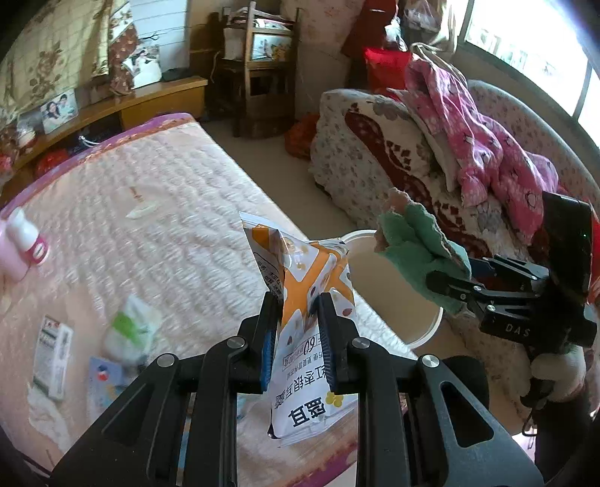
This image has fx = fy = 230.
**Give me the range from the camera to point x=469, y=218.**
545 mm

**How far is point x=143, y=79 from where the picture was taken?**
935 mm

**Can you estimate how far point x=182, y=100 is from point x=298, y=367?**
1476 mm

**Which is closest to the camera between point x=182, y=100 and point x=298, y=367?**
Point x=298, y=367

